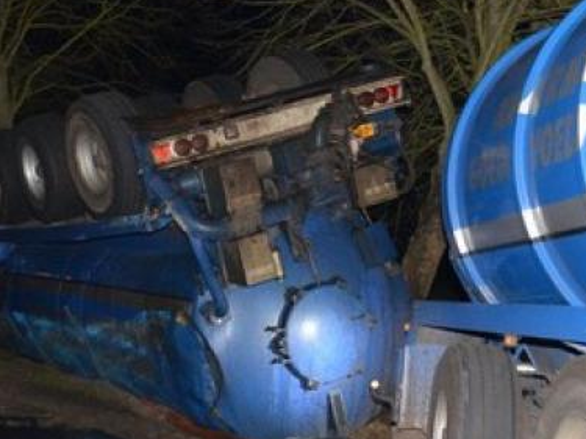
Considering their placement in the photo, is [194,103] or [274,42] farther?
[274,42]

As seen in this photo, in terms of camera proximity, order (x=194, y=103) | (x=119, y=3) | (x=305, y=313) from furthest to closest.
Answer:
1. (x=119, y=3)
2. (x=194, y=103)
3. (x=305, y=313)

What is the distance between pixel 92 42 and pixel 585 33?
49.0 ft

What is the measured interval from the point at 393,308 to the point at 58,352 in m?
4.50

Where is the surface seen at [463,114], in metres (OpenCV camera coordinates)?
(1.10, -0.68, 7.73)

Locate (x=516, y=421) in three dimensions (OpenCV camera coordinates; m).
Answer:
(1.27, 1.16, 6.83)

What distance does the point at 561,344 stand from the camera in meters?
6.14

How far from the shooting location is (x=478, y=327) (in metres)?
6.99

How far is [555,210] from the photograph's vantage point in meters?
5.82

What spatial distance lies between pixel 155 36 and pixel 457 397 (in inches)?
555

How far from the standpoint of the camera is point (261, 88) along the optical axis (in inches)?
403

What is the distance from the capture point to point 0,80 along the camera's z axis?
1871 cm

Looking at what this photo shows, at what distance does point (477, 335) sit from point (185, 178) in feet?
8.36

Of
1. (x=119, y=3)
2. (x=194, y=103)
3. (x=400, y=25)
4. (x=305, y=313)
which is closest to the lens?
(x=305, y=313)

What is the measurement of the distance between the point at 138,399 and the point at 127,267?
1.75 metres

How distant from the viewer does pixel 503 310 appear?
656cm

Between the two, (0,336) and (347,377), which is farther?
(0,336)

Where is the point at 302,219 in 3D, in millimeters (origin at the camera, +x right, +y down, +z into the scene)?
(66, 0, 8690)

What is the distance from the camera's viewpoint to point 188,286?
8601 mm

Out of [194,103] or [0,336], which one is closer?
[194,103]

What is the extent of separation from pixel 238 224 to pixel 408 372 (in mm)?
1592

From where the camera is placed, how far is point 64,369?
40.2ft

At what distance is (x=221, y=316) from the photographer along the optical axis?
8337 millimetres
